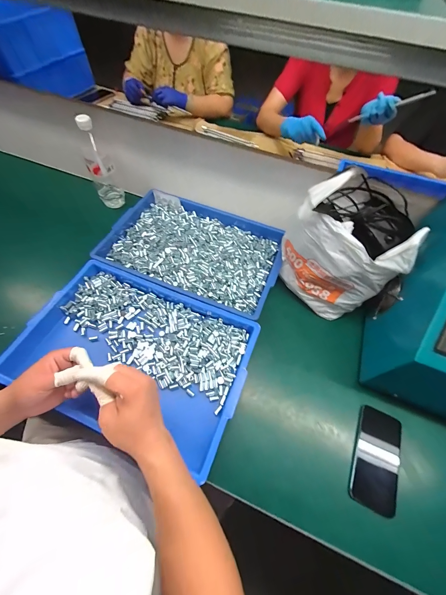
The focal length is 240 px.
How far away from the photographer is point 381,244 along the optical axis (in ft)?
1.590

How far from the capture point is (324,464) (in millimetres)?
462

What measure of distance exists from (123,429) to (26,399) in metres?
0.168

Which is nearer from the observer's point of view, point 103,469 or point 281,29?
point 281,29

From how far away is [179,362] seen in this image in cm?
47.6

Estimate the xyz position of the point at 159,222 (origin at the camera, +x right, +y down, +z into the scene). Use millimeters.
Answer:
(-176, -209, 660)

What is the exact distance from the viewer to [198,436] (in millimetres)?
422

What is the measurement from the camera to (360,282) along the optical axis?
0.469m

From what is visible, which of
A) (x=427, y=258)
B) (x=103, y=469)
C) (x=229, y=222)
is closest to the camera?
(x=103, y=469)

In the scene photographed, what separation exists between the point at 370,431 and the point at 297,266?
0.350m

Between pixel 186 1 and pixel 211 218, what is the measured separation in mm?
398

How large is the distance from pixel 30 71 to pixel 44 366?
1.089 meters

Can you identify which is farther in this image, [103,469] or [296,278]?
[296,278]

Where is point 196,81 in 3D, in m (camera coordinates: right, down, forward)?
(-0.110, -0.906, 1.001)

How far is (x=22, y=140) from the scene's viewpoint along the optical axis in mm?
708

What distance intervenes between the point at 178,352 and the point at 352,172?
47.2cm

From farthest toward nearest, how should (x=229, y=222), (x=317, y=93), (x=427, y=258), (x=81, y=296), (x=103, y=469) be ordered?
(x=317, y=93), (x=229, y=222), (x=81, y=296), (x=427, y=258), (x=103, y=469)

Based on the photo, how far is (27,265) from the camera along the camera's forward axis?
1.050 meters

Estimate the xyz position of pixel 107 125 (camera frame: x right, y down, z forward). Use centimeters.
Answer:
(-27.1, -40.3, 55.8)

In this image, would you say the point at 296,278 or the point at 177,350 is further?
the point at 296,278

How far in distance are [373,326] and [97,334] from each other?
586mm

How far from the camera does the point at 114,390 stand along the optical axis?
0.300m

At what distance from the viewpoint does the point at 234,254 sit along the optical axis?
2.000 feet
